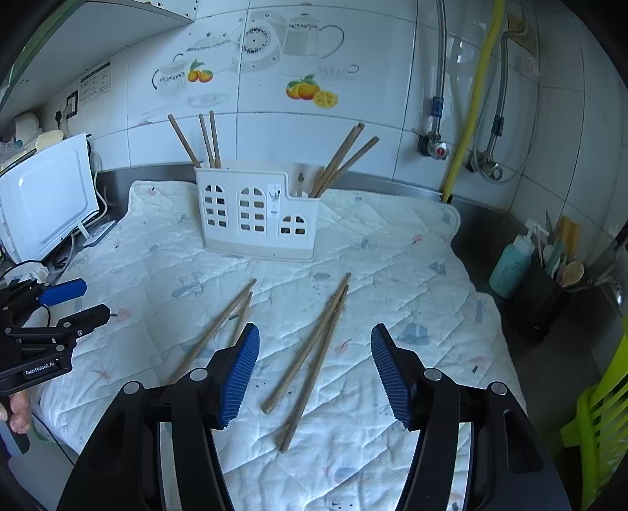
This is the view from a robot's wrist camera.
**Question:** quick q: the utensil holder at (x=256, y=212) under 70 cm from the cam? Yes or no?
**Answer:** Yes.

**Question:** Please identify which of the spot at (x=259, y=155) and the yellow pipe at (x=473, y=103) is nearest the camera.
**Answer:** the yellow pipe at (x=473, y=103)

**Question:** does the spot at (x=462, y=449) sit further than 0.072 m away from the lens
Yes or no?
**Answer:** Yes.

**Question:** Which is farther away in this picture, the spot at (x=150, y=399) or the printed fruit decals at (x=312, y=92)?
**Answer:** The printed fruit decals at (x=312, y=92), it's more distant.

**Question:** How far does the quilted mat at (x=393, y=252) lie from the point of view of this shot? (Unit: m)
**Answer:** Somewhere near 0.43 m.

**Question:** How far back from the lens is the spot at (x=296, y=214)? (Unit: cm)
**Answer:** 34 cm from the camera.

